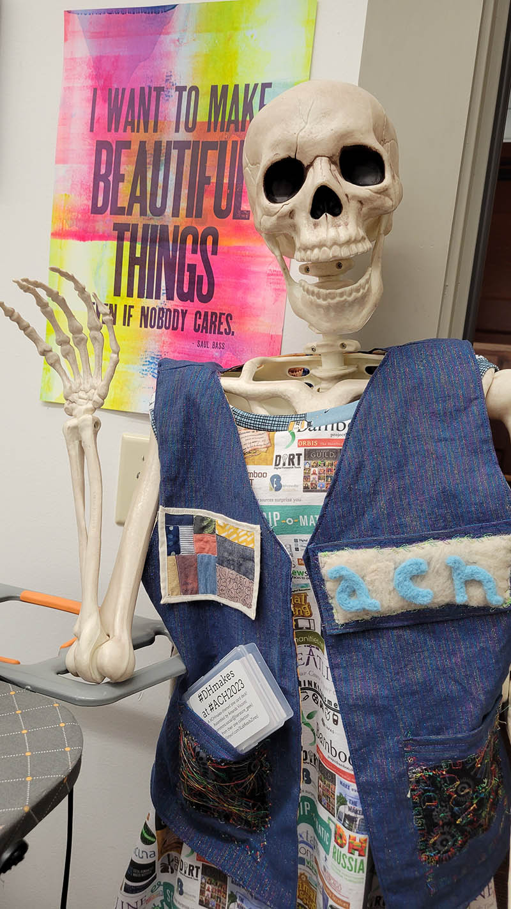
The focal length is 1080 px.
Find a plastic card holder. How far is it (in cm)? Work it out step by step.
Position in the image: (239, 698)
Opposite edges: (217, 663), (265, 737)
Apparent span = √((265 - 217)² + (737 - 663)²) = 88 px
Physical span ≈ 7.1 cm
Distance = focal length × physical span / apparent span = 1080 × 7.1 / 88 = 87.1 cm
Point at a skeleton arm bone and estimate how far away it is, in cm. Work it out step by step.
Position in the image: (126, 578)
Opposite edges: (105, 676), (152, 431)
Apparent span = √((152 - 105)² + (676 - 431)²) = 249 px
Physical span ≈ 21.4 cm
Distance = focal length × physical span / apparent span = 1080 × 21.4 / 249 = 92.8 cm
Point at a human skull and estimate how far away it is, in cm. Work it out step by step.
Position in the image: (325, 195)
Opposite edges: (314, 81), (338, 332)
Apparent span = √((338 - 314)² + (332 - 81)²) = 252 px
Physical span ≈ 20.3 cm
Distance = focal length × physical span / apparent span = 1080 × 20.3 / 252 = 87.0 cm
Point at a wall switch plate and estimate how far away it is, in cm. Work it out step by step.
Position in the image: (129, 472)
Opposite edges: (119, 523), (136, 435)
Apparent span = √((136 - 119)² + (523 - 435)²) = 90 px
Physical span ≈ 9.7 cm
Distance = focal length × physical span / apparent span = 1080 × 9.7 / 90 = 116.4 cm
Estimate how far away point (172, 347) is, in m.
1.154
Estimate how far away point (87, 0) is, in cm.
116.3
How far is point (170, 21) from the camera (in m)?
1.116
